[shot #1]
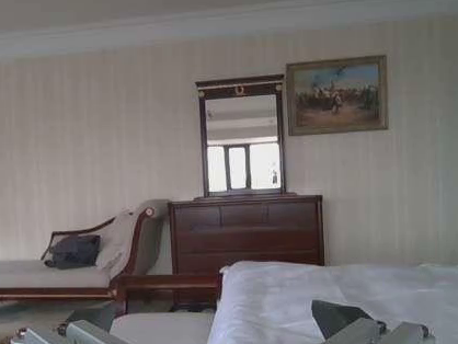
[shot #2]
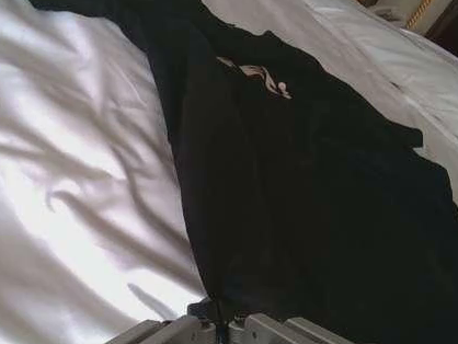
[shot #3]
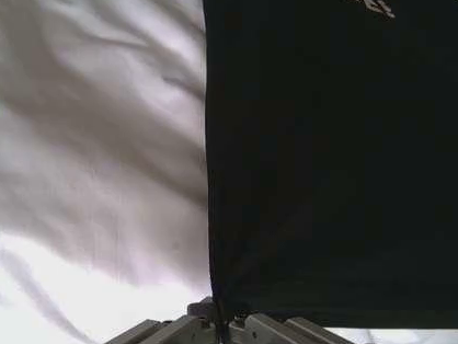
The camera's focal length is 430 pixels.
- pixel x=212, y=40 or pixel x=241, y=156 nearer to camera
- Pixel x=241, y=156.
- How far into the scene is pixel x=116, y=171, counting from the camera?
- Approximately 0.24 m.
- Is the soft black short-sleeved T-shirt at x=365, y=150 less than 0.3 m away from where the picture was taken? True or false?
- False.
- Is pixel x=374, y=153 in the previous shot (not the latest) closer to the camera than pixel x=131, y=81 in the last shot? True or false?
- False.
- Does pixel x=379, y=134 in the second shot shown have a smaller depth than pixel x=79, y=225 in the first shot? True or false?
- True.
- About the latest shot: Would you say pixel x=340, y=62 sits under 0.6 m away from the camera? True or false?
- True.
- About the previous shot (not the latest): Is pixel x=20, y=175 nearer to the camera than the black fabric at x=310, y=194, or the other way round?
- Pixel x=20, y=175.
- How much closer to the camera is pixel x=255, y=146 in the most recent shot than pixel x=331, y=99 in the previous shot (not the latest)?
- 0.37 m.
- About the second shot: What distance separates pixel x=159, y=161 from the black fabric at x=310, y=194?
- Approximately 0.19 m.
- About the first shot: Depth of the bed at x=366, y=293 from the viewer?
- Approximately 1.20 m.
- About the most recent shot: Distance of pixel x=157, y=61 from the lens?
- Approximately 0.33 m.
